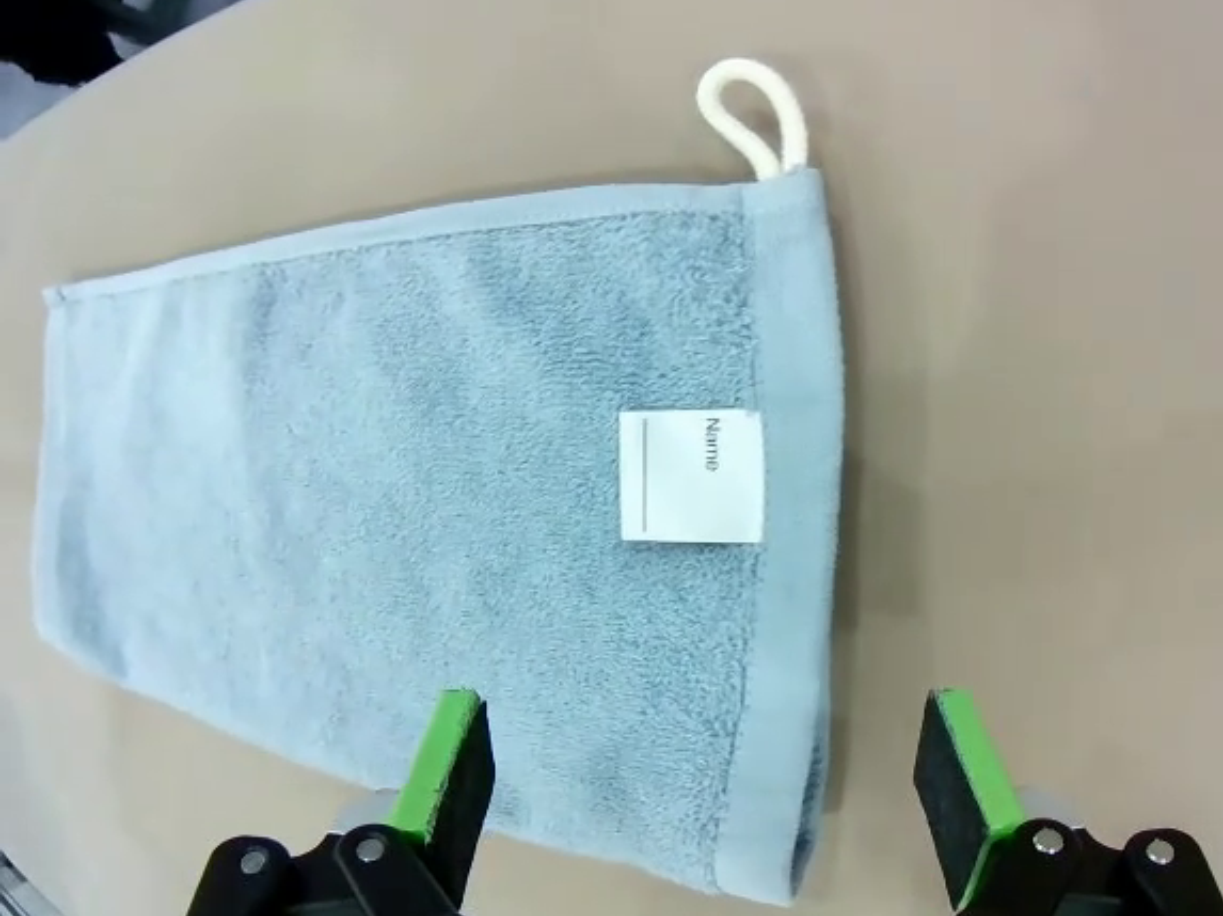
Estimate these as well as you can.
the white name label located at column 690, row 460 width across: 3.5 centimetres
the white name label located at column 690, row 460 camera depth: 18.5 centimetres
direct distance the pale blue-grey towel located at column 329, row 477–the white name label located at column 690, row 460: 11.7 centimetres
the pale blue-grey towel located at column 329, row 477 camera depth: 22.2 centimetres
